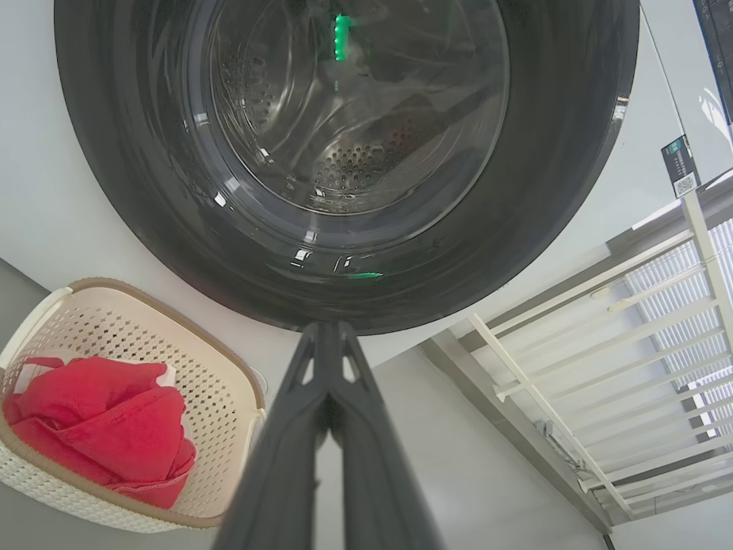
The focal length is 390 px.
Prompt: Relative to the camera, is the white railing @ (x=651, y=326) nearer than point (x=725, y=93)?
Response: No.

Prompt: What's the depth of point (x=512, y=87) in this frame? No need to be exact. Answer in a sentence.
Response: The z-distance from the camera to point (x=512, y=87) is 37 centimeters.

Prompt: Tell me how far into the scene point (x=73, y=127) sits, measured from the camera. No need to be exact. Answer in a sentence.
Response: The estimated depth of point (x=73, y=127) from the camera is 35 centimeters.

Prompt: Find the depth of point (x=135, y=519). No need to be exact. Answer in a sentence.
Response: From the viewpoint of this photo, point (x=135, y=519) is 35 centimeters away.

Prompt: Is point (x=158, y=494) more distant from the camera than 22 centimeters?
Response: Yes.

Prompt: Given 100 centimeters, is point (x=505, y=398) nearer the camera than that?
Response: No.

